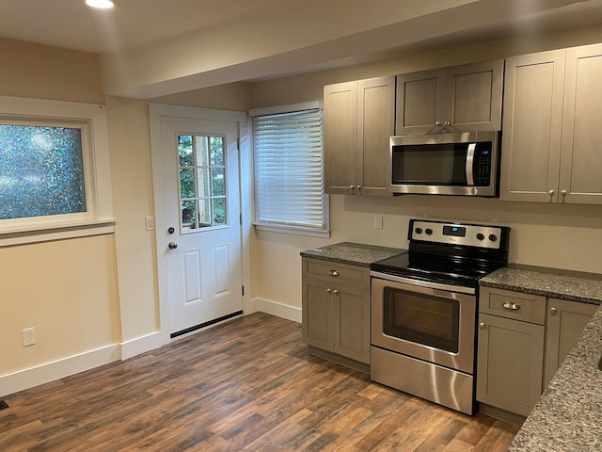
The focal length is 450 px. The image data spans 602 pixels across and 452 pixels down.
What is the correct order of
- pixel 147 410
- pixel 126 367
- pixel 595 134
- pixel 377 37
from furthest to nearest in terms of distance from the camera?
1. pixel 126 367
2. pixel 147 410
3. pixel 595 134
4. pixel 377 37

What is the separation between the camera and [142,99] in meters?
3.68

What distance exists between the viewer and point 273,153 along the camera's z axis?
176 inches

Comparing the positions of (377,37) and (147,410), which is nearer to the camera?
(377,37)

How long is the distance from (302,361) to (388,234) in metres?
1.26

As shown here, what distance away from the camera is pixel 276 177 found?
176 inches

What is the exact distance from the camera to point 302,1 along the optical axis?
2.20 m

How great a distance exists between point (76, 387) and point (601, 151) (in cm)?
373

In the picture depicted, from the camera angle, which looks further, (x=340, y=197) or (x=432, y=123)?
(x=340, y=197)

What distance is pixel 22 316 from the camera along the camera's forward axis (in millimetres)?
3189

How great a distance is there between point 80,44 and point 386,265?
263 cm

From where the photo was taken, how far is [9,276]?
3115 millimetres

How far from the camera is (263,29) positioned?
7.85ft

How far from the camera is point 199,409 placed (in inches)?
116

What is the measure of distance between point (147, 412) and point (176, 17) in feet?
7.98

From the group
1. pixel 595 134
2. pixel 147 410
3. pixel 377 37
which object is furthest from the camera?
pixel 147 410

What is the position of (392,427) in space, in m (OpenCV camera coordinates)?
(0.56, 1.22, 2.72)

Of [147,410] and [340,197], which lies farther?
[340,197]

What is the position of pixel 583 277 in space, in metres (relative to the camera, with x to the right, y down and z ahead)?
(1.70, 0.31, 2.70)

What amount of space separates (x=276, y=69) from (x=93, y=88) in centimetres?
161

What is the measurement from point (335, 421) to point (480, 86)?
228 centimetres

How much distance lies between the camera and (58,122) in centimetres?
331

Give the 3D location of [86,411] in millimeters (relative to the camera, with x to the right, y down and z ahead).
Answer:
(-1410, 1219, 2938)
